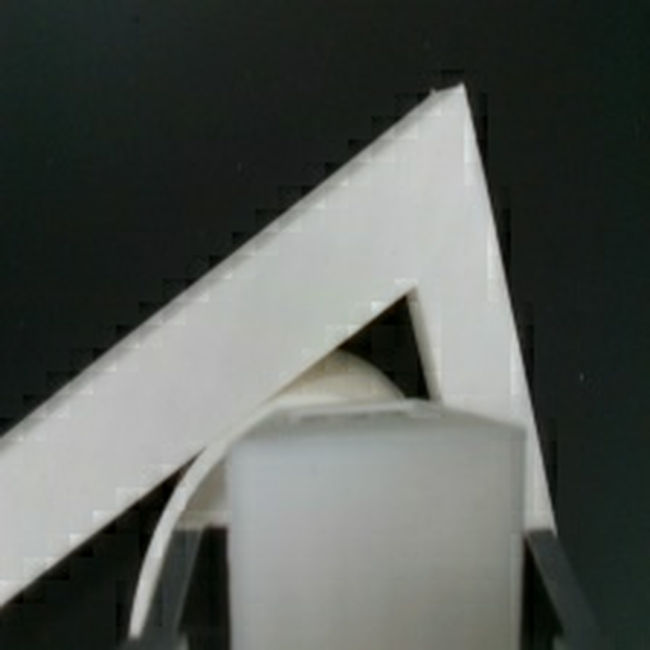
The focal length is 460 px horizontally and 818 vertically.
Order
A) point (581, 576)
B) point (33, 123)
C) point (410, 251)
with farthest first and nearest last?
point (581, 576) → point (33, 123) → point (410, 251)

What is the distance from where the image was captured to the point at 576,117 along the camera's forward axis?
137 mm

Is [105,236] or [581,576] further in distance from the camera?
[581,576]

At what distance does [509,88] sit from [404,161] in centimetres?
4.7

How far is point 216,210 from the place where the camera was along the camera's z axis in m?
0.136

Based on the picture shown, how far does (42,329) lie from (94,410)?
40 millimetres

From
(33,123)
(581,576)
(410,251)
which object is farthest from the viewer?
(581,576)

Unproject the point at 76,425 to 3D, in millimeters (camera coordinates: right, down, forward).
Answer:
(-62, 15, 113)

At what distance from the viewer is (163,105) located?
13.2 cm

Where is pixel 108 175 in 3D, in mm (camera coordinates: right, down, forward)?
(-64, -24, 134)

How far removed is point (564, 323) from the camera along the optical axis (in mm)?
145

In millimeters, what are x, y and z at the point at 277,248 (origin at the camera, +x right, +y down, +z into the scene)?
(-13, -10, 110)

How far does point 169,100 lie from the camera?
0.132 metres

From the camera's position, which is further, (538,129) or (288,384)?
(538,129)

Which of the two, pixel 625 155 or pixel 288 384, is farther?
pixel 625 155

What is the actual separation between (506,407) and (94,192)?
119 mm

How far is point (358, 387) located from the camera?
0.384 feet

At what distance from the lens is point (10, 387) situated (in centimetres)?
14.0

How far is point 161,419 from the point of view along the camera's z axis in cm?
11.4

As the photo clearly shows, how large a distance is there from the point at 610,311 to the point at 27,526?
0.558ft

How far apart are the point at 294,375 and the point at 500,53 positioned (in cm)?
8.1

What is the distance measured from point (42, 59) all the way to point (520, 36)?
137 millimetres

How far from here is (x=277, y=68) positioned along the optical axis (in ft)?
0.434
